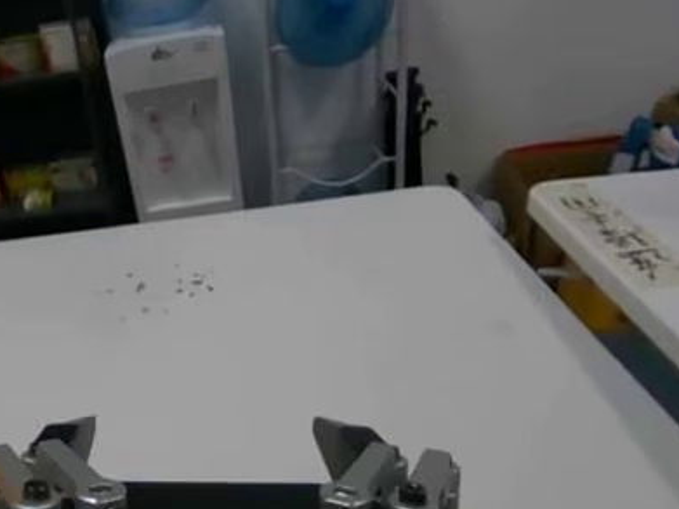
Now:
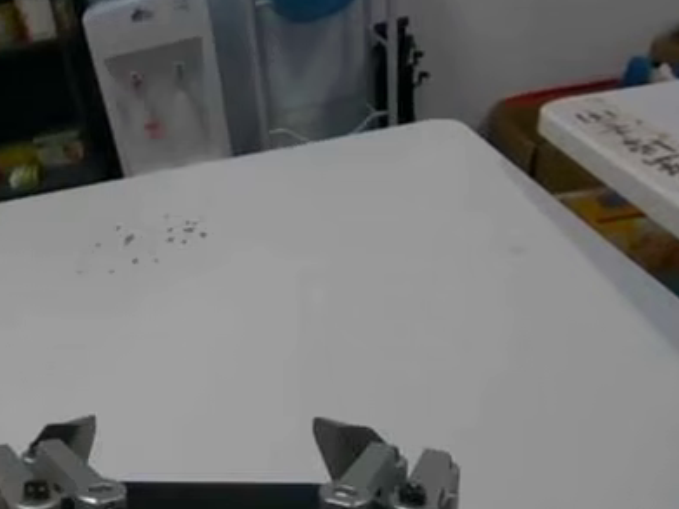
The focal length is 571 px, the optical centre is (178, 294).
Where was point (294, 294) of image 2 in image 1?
[292, 355]
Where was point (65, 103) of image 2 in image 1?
[81, 132]
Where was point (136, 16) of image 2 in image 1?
[156, 55]
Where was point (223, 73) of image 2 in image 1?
[237, 111]
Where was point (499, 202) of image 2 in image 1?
[487, 277]
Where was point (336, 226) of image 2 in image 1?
[334, 289]
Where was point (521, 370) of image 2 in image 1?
[494, 447]
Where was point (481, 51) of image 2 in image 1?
[489, 102]
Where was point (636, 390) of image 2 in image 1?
[596, 473]
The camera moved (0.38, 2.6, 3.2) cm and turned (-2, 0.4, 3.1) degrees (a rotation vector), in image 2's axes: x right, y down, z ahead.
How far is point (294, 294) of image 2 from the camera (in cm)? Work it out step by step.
Match in image 1: (292, 355)
Lens distortion: small
Corrected for the turn = (292, 355) rotated by (2, -0.4, -3.1) degrees = (290, 329)
Shift in y = 329 - 294 = 35 px
Pixels from centre = 329 - 294 = 35 px
Depth = (focal length * move down - pixels from centre * move ahead) / shift = (571 * 2.6 - 35 * 3.2) / 35 = (1484.6 - 112) / 35 = 1372.6 / 35 = 39.2 cm
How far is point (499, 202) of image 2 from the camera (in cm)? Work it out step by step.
Match in image 1: (487, 277)
Lens distortion: small
Corrected for the turn = (487, 277) rotated by (2, -0.4, -3.1) degrees = (481, 241)
Shift in y = 241 - 202 = 39 px
Pixels from centre = 241 - 294 = -53 px
Depth = (focal length * move down - pixels from centre * move ahead) / shift = (571 * 2.6 - (-53) * 3.2) / 39 = (1484.6 - (-169.6)) / 39 = 1654.2 / 39 = 42.4 cm
